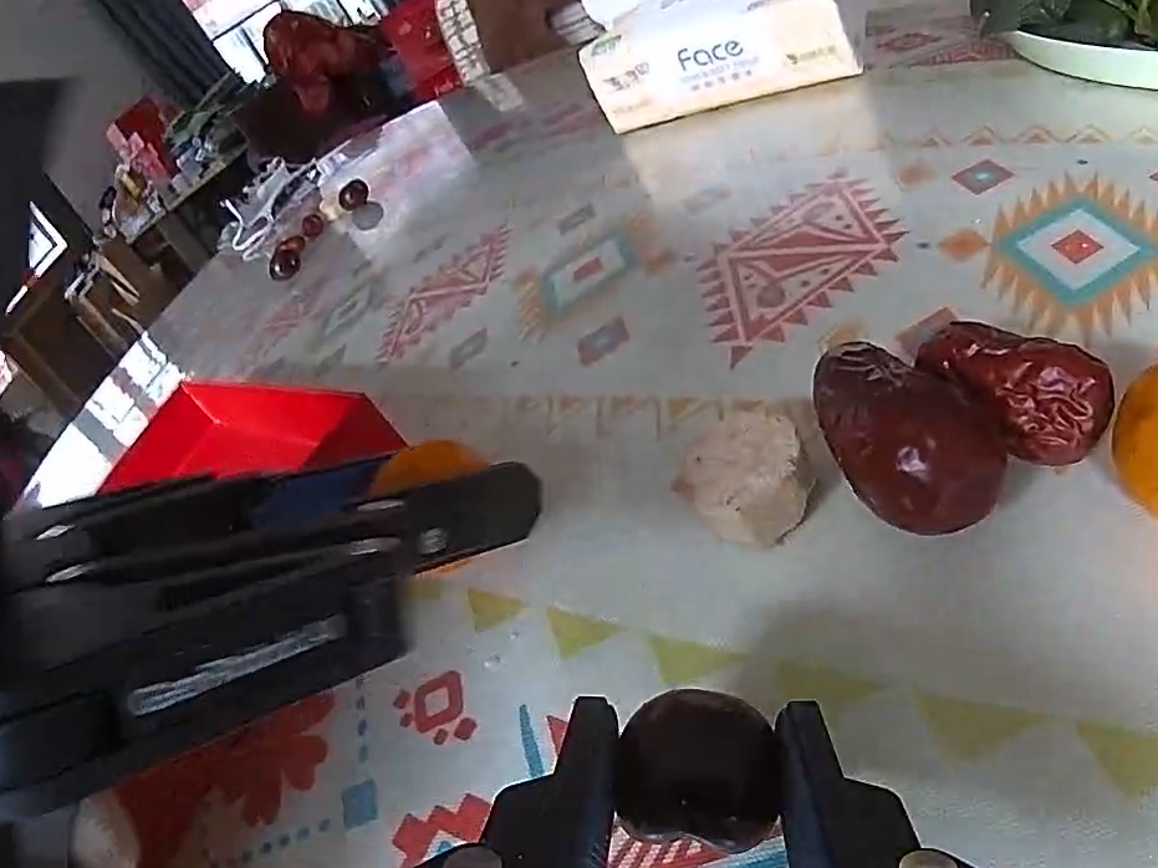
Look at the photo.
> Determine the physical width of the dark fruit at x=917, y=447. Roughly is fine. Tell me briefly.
Something like 3 centimeters.
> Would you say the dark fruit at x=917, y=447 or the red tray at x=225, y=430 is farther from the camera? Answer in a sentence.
That would be the red tray.
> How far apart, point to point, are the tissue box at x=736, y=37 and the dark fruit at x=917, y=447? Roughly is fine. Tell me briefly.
Best guess: 29 centimeters.
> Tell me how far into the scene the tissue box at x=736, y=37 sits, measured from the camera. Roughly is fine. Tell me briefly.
About 32 centimeters.
